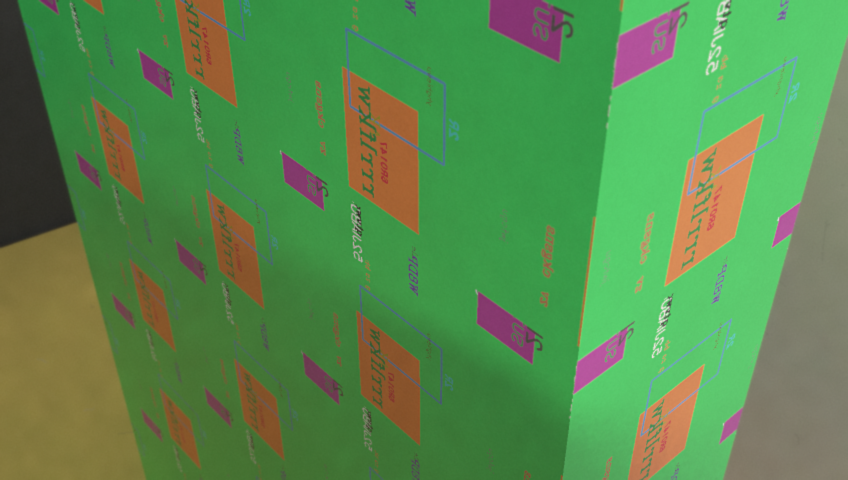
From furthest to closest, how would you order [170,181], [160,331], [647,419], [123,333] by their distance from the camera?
1. [123,333]
2. [160,331]
3. [170,181]
4. [647,419]

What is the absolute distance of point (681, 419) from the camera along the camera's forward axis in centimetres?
18.9

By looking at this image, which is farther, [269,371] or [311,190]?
[269,371]

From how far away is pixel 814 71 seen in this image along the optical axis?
15.6 cm

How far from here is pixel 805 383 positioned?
0.48m

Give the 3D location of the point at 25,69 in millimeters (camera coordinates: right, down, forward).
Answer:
(-180, -77, 472)

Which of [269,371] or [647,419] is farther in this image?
[269,371]

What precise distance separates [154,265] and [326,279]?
9.1cm

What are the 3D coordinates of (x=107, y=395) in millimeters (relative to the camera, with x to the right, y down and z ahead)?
(-132, 65, 434)

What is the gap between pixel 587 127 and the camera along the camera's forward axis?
0.13 meters

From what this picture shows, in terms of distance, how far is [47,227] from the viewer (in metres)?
0.52

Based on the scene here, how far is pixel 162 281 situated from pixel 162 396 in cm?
6.1

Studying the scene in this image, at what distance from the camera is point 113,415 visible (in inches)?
16.74

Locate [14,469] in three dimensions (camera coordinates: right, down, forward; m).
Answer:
(-0.159, 0.089, 0.404)

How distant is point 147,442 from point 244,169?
0.19 meters

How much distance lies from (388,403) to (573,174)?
3.31 inches

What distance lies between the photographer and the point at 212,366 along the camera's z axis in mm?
272

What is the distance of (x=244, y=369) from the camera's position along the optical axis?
0.26 m

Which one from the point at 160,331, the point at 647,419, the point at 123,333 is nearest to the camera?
the point at 647,419

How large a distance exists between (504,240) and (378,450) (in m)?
0.08

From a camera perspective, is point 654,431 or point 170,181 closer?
point 654,431

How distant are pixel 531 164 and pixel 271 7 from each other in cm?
5.9

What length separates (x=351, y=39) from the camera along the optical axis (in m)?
0.16
